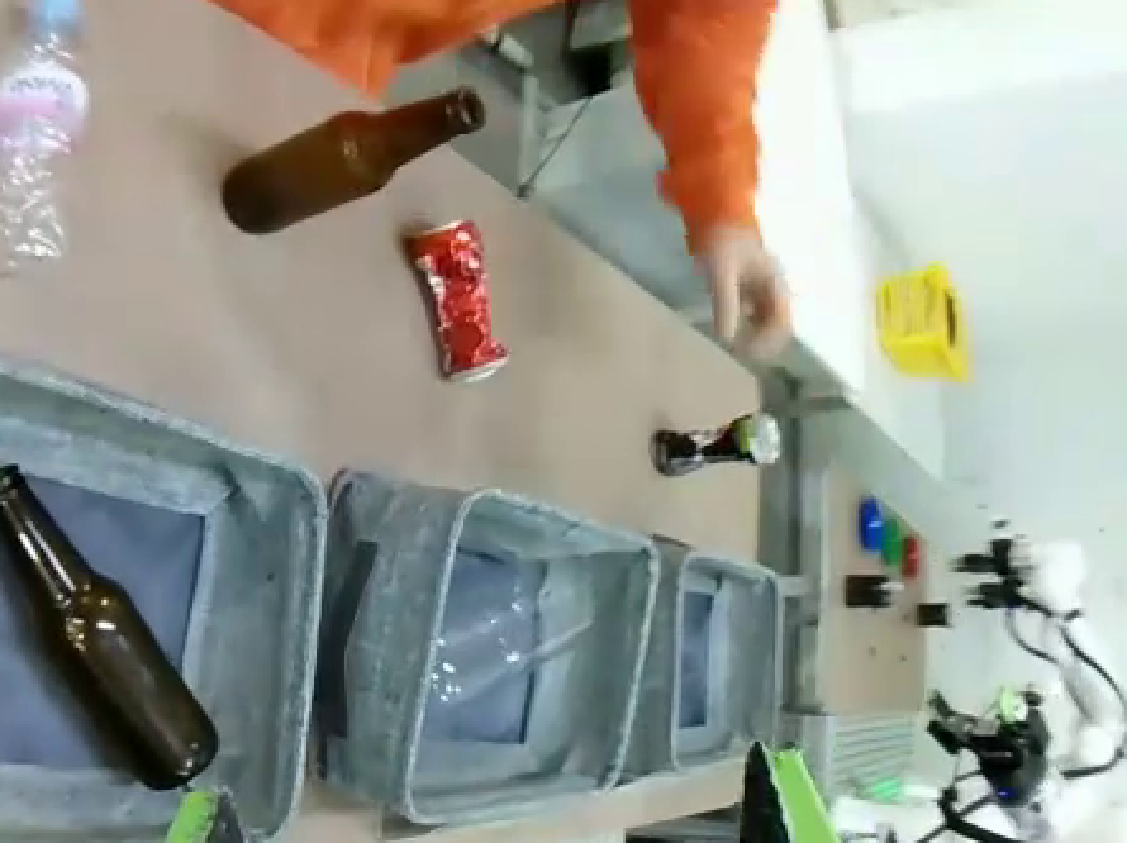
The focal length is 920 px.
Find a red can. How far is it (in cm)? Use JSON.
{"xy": [447, 254], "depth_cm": 68.5}
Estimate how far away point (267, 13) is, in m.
0.579
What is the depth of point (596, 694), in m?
0.788
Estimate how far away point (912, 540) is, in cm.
263.7
